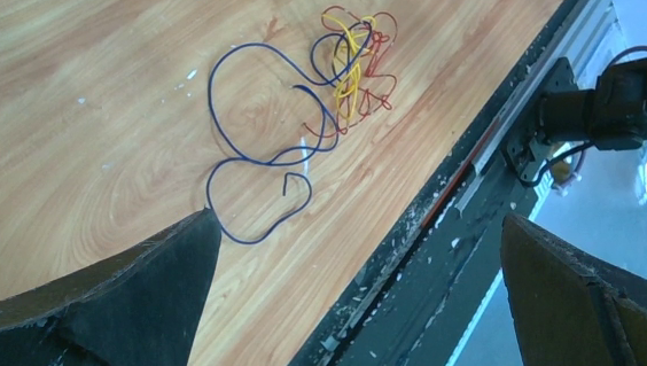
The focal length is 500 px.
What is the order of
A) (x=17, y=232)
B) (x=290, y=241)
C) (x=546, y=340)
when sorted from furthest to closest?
(x=290, y=241) > (x=17, y=232) > (x=546, y=340)

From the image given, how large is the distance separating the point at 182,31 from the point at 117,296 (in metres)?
0.273

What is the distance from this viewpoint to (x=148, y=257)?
0.345 feet

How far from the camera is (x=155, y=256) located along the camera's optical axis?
0.352 feet

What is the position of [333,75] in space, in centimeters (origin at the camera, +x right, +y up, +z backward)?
(0.9, 8.9, -40.8)

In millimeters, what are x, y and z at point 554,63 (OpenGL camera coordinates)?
(309, 159, -635)

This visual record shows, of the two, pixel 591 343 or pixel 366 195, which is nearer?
pixel 591 343

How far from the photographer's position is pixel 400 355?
18.12 inches

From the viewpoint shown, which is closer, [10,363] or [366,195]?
[10,363]

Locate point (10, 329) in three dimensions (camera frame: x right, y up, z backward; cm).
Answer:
(-4.0, -1.9, -6.7)

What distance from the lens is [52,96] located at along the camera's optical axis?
286 millimetres

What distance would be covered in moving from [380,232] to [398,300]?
2.67 inches

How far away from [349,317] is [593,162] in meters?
0.492

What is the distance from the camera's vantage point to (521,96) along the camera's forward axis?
58.5 centimetres

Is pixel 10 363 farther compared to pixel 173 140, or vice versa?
pixel 173 140

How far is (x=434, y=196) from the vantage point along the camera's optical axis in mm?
493

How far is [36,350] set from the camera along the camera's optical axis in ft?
0.228

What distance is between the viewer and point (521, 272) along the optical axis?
0.417 ft

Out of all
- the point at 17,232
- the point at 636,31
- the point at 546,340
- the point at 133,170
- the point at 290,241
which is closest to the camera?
the point at 546,340

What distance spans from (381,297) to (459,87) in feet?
0.763

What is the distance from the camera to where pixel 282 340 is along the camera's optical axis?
0.385 metres

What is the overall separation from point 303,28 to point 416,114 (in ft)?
0.482

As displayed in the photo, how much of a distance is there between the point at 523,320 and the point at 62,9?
0.950 feet
